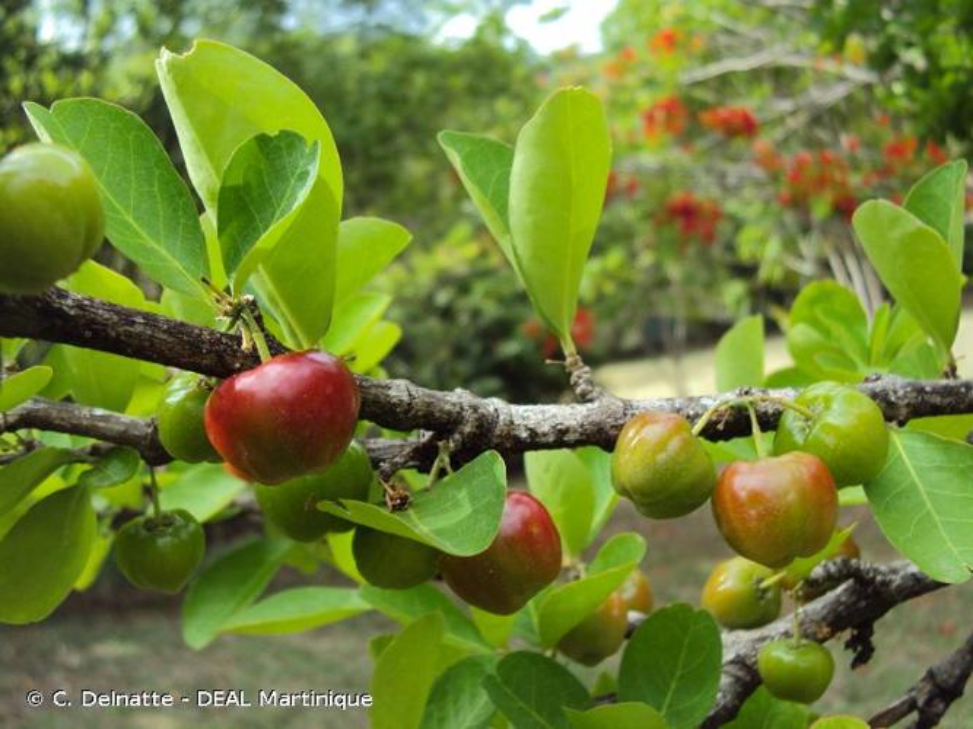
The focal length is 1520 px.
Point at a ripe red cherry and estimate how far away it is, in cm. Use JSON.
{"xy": [283, 416], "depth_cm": 19.2}
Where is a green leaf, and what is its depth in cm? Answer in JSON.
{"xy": [559, 199], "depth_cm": 24.8}
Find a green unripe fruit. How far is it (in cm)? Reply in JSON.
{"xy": [314, 490], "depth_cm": 21.9}
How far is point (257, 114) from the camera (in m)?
0.22
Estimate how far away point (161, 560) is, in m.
0.25
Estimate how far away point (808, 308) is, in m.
0.34
